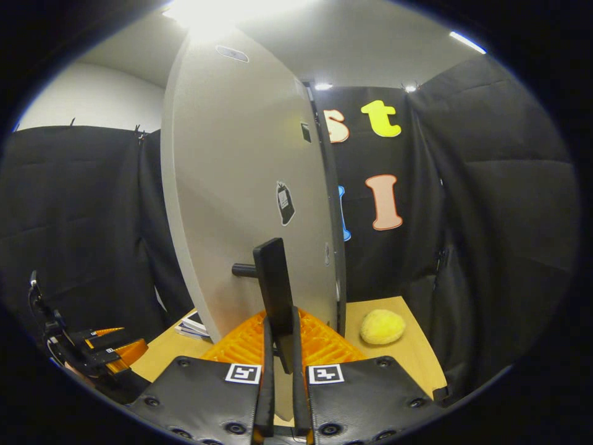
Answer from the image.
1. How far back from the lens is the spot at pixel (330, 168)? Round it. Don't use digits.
fourteen inches
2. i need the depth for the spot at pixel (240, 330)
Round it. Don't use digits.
four inches
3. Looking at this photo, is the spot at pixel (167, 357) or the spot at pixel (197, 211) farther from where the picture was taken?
the spot at pixel (167, 357)
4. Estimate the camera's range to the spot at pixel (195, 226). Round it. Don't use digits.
four inches
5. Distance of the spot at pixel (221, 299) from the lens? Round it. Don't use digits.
four inches
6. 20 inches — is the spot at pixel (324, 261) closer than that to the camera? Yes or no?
yes
